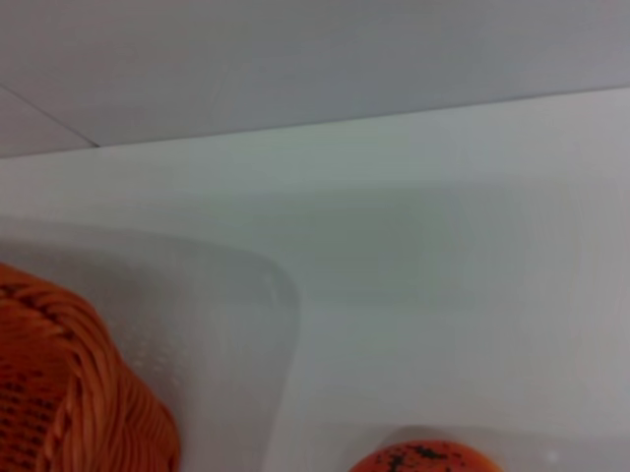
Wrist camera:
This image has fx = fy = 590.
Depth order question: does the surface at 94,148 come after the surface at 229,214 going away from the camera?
Yes.
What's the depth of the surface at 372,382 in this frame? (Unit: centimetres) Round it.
22
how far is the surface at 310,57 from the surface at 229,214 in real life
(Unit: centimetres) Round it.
8
